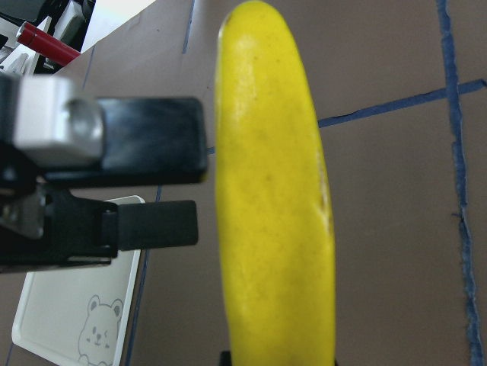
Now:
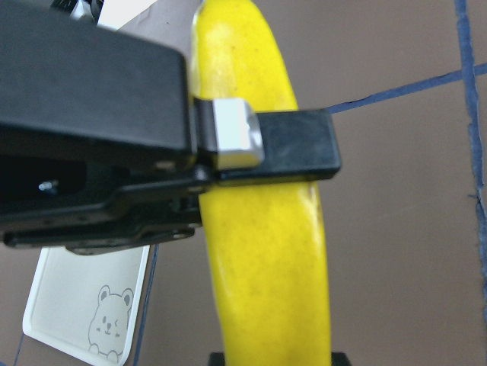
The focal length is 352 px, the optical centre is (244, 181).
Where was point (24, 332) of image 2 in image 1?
[14, 342]
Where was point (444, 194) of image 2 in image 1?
[429, 212]
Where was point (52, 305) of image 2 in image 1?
[41, 314]
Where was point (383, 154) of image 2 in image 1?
[369, 170]
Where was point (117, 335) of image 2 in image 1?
[107, 346]
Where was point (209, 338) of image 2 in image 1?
[199, 351]
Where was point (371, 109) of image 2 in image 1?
[358, 124]
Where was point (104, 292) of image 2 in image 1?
[94, 302]
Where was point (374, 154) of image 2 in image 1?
[360, 169]
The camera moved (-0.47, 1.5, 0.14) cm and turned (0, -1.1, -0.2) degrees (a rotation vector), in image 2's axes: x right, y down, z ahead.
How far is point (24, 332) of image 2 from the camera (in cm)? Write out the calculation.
Match in image 1: (14, 342)
Lens distortion: small
Corrected for the turn = (14, 342) rotated by (0, 1.1, 0.2) degrees = (23, 339)
Parallax in y = 339 − 332 = 7 px, too small to triangulate
Depth by eye ≈ 68.1 cm
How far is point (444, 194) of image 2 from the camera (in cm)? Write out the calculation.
Match in image 1: (429, 212)
Lens distortion: small
Corrected for the turn = (429, 212) rotated by (0, 1.1, 0.2) degrees = (438, 213)
Parallax in y = 213 − 194 = 19 px
Pixels from centre = 213 − 181 = 32 px
Depth = (focal length × move down − pixels from centre × move ahead) ÷ parallax = (352 × 1.5 − 32 × 0.14) ÷ 19 = (528 − 4.48) ÷ 19 = 523.52 ÷ 19 = 27.6 cm
